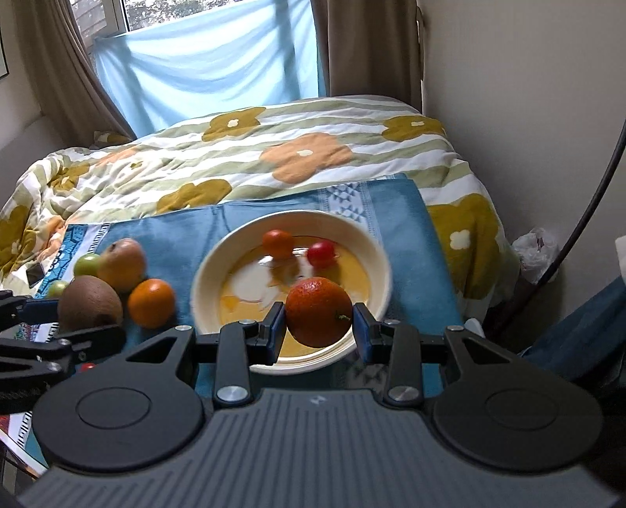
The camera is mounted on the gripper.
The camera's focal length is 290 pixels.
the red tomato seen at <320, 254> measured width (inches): 1.2
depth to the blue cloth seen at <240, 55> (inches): 52.3
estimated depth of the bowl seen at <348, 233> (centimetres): 33.4
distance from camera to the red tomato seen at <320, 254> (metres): 0.313
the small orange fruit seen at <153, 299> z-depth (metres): 0.274
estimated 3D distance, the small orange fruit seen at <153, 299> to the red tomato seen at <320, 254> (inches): 7.5
